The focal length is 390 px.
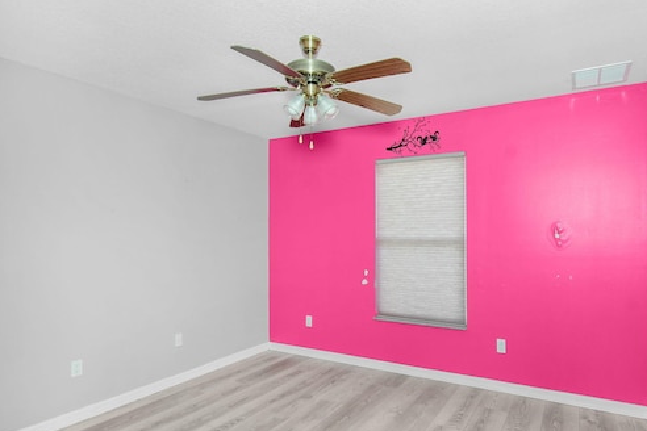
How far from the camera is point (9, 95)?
2884 millimetres

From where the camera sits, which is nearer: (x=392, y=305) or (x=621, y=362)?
(x=621, y=362)

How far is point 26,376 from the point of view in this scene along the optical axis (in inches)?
112

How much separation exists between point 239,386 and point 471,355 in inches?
85.6

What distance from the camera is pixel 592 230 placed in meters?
2.89

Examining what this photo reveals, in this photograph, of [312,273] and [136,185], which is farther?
[312,273]

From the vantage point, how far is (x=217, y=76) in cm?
298

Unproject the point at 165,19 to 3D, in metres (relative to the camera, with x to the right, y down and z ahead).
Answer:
(-0.84, -1.06, 2.25)

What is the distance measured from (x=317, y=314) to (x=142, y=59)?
116 inches

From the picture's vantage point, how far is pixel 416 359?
373cm

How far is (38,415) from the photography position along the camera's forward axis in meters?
2.87

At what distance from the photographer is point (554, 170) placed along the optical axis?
3.08 m

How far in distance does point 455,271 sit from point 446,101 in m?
1.57

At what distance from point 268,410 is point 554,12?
10.9 feet

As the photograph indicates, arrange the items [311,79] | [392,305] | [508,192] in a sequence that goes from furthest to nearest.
[392,305] → [508,192] → [311,79]

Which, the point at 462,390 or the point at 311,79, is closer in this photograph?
the point at 311,79

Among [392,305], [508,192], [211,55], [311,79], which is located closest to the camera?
[311,79]

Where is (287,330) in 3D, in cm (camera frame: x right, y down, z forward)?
(-42, 139, 465)

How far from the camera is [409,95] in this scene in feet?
10.6

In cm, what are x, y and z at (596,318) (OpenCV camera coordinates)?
(218, 82, 284)

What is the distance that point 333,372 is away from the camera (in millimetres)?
3895

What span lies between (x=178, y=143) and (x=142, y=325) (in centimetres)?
172

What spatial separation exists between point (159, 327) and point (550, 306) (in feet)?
11.4
